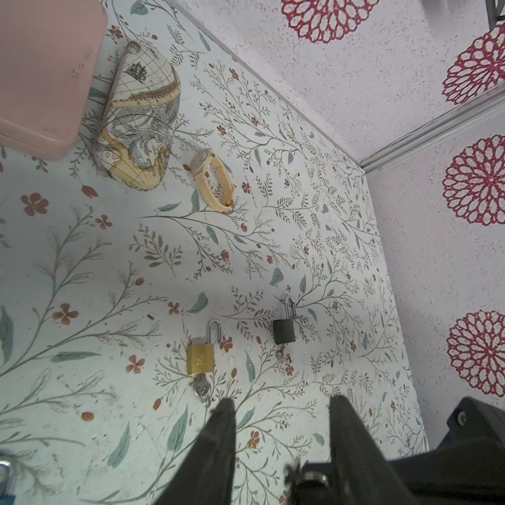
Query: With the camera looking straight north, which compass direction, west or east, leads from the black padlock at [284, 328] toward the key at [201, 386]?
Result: West.
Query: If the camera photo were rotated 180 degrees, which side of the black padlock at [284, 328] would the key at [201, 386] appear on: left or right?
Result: Right.
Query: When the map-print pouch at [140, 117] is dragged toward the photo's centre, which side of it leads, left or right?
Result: Right.
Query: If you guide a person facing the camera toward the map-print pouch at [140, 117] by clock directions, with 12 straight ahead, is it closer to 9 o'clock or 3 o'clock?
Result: 3 o'clock.
